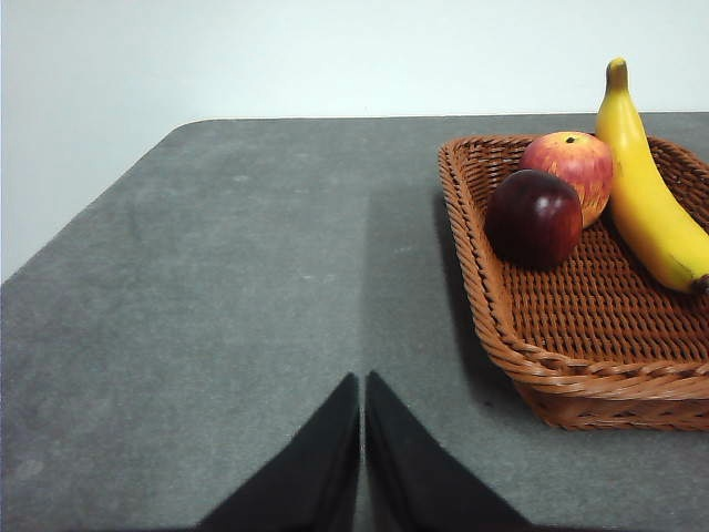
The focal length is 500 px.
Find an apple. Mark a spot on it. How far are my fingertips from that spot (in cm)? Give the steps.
Where the fingertips would meet: pixel (366, 387), depth ≈ 12.3 cm
Apple: pixel (571, 165), depth ≈ 35.1 cm
Forward = object depth - fingertip depth = 35.1 - 12.3 = 22.8 cm
Right of the fingertips ≈ 14.4 cm
Down from the fingertips ≈ -10.0 cm
Total distance = sqrt(forward^2 + right^2 + down^2) = sqrt(22.8^2 + 14.4^2 + (-10.0)^2) = 28.8 cm
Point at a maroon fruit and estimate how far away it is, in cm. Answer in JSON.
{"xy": [534, 220], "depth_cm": 32.2}
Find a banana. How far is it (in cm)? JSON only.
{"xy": [643, 187], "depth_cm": 35.8}
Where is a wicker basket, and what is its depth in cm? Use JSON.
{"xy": [521, 355], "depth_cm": 20.9}
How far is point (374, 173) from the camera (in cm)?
53.0
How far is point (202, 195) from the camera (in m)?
0.492
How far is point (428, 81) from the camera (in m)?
0.667
